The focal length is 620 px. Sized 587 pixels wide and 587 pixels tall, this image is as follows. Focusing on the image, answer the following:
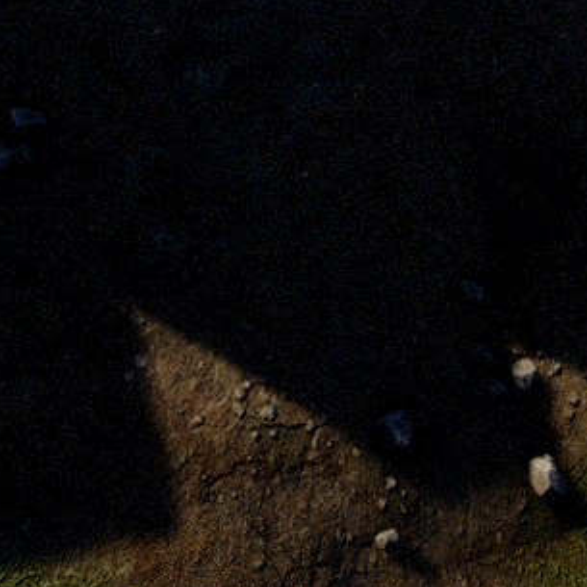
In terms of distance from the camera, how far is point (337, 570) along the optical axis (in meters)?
4.17

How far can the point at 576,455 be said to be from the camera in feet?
15.4

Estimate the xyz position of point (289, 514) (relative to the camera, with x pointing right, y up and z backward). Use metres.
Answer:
(0.02, -1.51, -4.25)

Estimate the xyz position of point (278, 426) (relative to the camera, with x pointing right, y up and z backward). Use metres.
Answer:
(-0.06, -0.95, -4.47)

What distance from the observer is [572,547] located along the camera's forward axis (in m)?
4.58

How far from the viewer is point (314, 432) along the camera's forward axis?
4493mm

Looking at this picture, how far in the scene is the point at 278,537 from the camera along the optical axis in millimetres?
4185

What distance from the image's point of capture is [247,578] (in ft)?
13.3

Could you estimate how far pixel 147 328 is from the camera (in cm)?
462

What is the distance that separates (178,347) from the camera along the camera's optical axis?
4.60 meters

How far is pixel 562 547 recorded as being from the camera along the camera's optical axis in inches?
180
